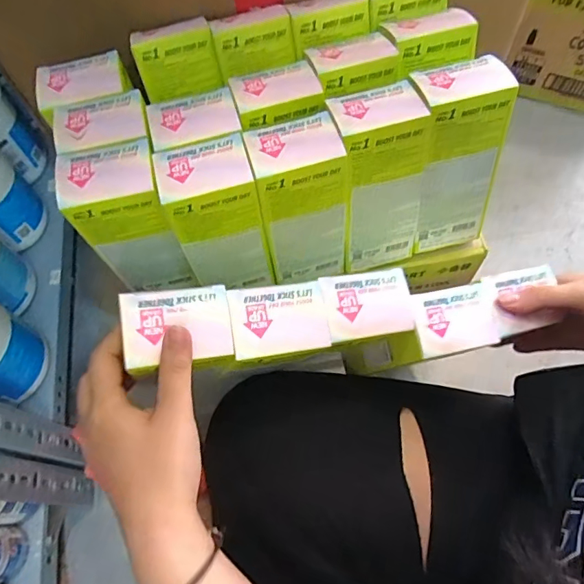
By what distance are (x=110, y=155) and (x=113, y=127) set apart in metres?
0.027

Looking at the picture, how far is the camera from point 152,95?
1.453ft

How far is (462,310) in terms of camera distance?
375 mm

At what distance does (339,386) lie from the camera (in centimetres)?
50.1

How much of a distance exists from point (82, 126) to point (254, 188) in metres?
0.147

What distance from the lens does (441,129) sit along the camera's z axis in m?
0.373

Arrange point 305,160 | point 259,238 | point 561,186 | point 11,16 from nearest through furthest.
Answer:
point 305,160 < point 259,238 < point 11,16 < point 561,186

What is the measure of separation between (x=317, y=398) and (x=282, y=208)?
21.9cm

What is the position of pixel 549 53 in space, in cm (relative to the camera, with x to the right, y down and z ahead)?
(41.4, -38.2, 76.1)

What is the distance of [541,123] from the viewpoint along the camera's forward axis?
2.670ft

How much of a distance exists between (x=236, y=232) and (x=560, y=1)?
0.652 metres

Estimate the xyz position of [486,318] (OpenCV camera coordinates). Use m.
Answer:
(0.157, 0.021, 0.381)

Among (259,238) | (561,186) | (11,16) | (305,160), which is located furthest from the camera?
(561,186)

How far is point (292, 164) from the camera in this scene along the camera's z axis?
0.349 metres

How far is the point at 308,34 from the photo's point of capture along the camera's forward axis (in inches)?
16.88

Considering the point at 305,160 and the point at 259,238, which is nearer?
the point at 305,160

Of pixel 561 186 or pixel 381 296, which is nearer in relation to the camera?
pixel 381 296

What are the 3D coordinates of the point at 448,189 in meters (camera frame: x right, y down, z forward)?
(0.142, -0.093, 0.431)

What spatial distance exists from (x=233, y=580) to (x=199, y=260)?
9.67 inches

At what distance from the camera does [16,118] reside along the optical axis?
609 mm

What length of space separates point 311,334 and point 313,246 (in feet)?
0.421

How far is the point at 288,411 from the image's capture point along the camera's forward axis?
503mm
